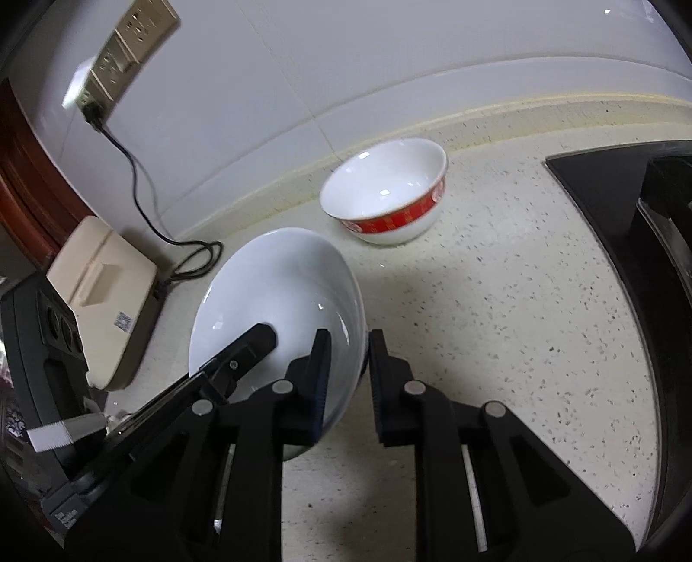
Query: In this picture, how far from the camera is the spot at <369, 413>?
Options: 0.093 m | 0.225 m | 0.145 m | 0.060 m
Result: 0.145 m
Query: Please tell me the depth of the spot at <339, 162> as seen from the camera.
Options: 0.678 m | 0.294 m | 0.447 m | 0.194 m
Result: 0.294 m
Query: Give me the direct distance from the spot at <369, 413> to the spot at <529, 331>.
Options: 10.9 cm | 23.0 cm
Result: 10.9 cm
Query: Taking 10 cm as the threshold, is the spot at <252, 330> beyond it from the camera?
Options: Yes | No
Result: Yes
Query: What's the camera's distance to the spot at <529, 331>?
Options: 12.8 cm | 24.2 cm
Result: 12.8 cm
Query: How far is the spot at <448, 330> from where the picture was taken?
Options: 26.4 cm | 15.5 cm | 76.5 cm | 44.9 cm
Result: 15.5 cm
